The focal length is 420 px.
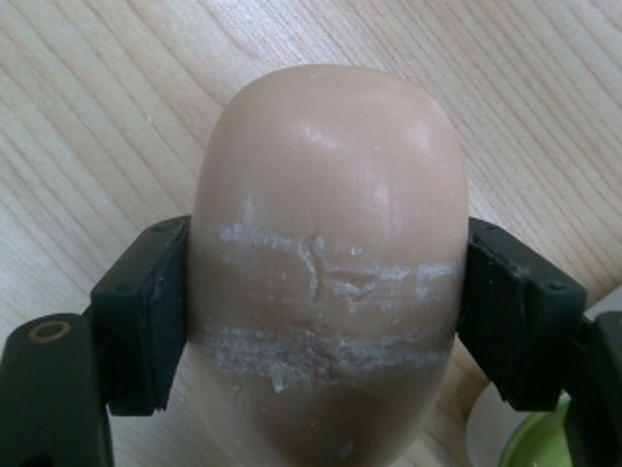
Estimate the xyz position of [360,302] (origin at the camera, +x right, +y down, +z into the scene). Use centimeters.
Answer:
(0.9, 1.2, 7.7)

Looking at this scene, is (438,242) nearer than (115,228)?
Yes

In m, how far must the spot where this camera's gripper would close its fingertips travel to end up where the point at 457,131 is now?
0.06

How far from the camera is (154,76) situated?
0.12 m

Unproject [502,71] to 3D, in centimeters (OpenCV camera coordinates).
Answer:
(5.6, -4.8, 12.6)

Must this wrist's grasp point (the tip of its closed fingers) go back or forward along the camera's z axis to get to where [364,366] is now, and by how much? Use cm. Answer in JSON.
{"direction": "back", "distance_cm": 3.4}

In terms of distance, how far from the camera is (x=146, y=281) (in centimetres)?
6.9

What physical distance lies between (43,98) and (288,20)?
7.2cm

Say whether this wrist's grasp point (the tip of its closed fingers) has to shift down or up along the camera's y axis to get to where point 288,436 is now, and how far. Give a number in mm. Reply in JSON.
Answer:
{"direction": "down", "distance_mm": 33}

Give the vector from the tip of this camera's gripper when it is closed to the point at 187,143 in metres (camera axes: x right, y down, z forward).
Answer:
(-0.040, -0.032, 0.007)

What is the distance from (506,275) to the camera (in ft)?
0.25

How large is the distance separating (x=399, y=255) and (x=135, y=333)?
0.154 feet

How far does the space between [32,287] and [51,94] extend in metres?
0.06

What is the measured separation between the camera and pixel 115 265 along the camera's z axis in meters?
0.07

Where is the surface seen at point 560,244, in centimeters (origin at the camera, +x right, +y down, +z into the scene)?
(7.8, 0.3, 13.5)

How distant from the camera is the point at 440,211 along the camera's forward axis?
81mm

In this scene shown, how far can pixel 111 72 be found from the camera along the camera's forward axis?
11.5cm

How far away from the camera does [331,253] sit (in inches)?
2.96

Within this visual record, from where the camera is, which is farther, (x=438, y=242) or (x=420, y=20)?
(x=420, y=20)

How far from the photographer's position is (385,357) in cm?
8.0

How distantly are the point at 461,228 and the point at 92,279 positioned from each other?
102mm

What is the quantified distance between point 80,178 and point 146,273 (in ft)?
0.21

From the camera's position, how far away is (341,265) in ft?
0.25

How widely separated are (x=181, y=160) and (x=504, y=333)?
0.09 metres

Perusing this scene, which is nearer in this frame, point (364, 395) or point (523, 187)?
point (364, 395)
